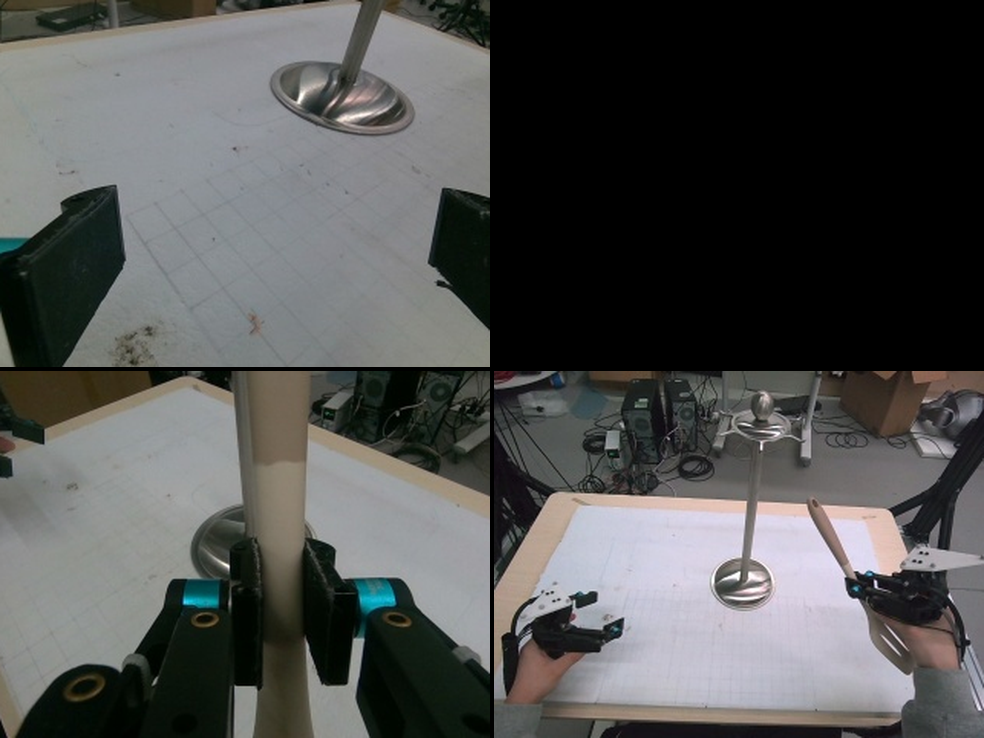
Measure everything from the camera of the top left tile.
Query: depth from camera for the spot at pixel x=134, y=206
Result: 21.0 centimeters
Query: Calculate the distance from the spot at pixel x=134, y=206 to the gridded white mat at x=186, y=153.
Result: 6.2 centimeters
Query: What distance separates the gridded white mat at x=186, y=153 from the camera?
Result: 25.3 centimeters
Query: Depth reading at the spot at pixel x=193, y=67?
Result: 36.1 centimeters
Query: Along the optical axis, what's the offset from the spot at pixel x=252, y=313 to the spot at pixel x=196, y=222?
Result: 3.7 centimeters
Query: I'd like the distance from the camera to the spot at pixel x=207, y=19.
Result: 47.9 centimeters
Query: Find the real distance, not the image one, between the spot at pixel x=196, y=222 and the spot at pixel x=252, y=313.
Result: 6.4 centimeters
Query: Along the viewing direction, how far away is the spot at pixel x=305, y=204?
Result: 22.9 centimeters
